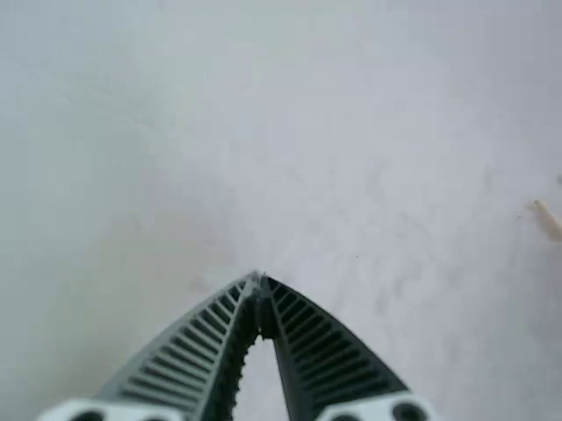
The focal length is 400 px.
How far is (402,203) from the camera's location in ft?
0.631

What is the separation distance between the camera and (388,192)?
0.194m

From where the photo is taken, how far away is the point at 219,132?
20.5 cm

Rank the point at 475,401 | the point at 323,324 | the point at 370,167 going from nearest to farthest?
the point at 323,324, the point at 475,401, the point at 370,167

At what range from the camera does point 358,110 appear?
20.7 cm

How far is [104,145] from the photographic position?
20.5cm

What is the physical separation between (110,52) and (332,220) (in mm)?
152

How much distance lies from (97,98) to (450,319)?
20.5 centimetres

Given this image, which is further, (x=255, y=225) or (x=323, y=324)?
(x=255, y=225)

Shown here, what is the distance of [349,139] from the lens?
0.202 meters

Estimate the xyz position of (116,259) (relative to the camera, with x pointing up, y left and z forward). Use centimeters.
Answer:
(-2.5, 7.3, 18.8)

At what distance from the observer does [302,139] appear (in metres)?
0.203

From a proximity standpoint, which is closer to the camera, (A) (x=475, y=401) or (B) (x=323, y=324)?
(B) (x=323, y=324)

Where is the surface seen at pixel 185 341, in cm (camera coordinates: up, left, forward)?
(-3.1, 2.0, 9.2)

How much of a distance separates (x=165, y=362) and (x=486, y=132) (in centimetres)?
18.9

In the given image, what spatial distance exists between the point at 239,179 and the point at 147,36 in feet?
0.329

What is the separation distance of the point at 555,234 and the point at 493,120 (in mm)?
63

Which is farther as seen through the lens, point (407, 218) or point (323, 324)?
point (407, 218)

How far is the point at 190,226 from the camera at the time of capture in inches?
7.53

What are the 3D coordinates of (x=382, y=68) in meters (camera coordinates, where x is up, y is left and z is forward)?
(0.073, -0.059, 0.214)

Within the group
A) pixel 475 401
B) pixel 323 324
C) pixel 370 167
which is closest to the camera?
pixel 323 324

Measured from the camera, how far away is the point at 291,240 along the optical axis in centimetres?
18.8

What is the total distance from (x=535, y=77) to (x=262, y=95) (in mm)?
143
